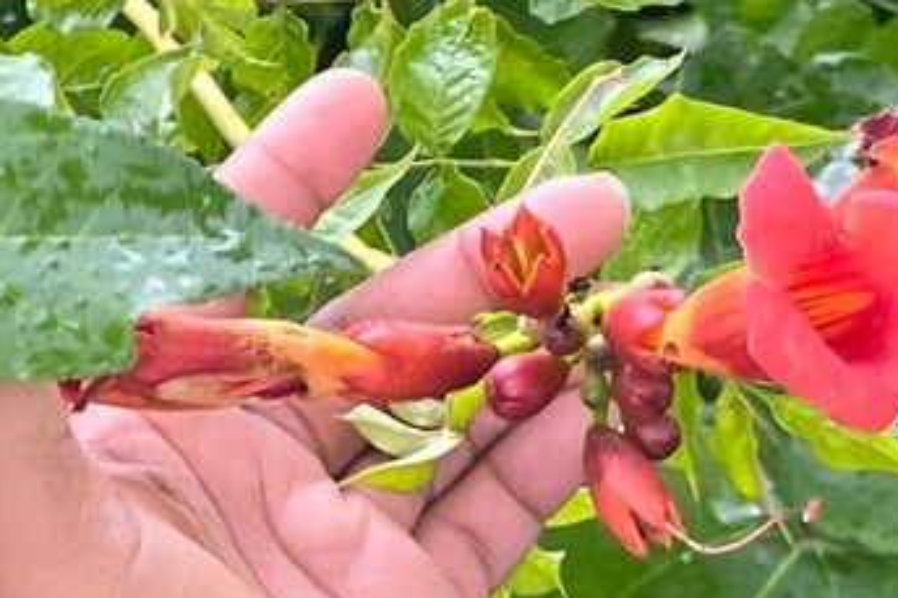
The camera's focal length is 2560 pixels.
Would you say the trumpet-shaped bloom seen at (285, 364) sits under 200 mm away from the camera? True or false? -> false
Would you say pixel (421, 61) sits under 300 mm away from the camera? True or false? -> false
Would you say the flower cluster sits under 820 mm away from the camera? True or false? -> true
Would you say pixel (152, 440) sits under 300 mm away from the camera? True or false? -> false
